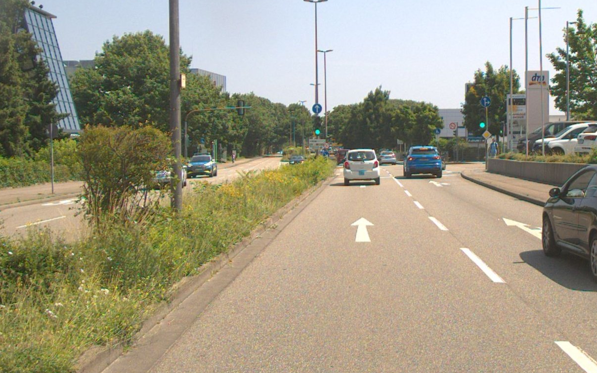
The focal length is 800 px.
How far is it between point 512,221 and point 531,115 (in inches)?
1222

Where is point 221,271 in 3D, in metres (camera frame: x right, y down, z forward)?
(-0.97, 1.03, 10.39)

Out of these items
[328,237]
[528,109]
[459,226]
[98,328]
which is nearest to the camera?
[98,328]

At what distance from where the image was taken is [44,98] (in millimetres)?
57150

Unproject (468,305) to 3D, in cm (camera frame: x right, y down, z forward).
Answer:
(170, 114, 791)

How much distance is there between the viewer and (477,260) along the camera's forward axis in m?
11.1

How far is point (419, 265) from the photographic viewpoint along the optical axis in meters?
10.8

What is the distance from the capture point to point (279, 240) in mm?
13728

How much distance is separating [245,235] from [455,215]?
22.5 ft

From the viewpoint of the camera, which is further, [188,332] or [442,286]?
[442,286]

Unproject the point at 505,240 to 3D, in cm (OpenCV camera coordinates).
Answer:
(355, 90, 1348)

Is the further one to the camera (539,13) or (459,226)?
(539,13)

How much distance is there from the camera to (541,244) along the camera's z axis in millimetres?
12944

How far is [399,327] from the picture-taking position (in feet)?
23.1

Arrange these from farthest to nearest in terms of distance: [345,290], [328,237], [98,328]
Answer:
1. [328,237]
2. [345,290]
3. [98,328]

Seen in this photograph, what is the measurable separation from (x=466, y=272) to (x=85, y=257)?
16.0ft

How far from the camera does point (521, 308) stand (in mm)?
7716

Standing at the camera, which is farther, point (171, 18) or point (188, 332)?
point (171, 18)

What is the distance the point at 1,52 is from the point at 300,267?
149 feet

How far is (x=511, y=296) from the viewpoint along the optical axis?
8354mm

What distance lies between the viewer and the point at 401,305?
317 inches

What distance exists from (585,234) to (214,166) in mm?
51670

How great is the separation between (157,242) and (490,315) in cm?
341
